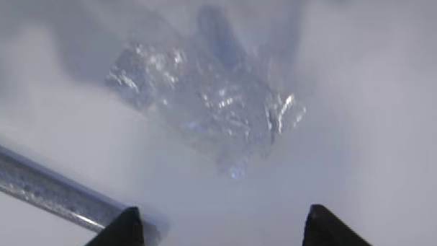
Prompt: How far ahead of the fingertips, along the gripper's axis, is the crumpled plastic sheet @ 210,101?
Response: About 71 mm

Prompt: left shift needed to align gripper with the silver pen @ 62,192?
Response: Yep

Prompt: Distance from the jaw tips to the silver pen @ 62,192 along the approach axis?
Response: About 56 mm

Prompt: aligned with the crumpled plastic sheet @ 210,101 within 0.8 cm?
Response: Nope

